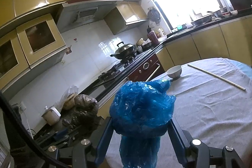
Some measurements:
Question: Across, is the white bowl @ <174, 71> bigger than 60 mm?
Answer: yes

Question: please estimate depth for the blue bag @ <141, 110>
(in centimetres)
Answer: about 10.5 cm

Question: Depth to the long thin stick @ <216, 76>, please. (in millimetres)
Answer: about 509 mm

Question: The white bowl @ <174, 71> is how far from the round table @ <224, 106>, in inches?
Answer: about 18.7 in

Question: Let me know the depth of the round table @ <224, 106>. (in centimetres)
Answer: about 34.3 cm

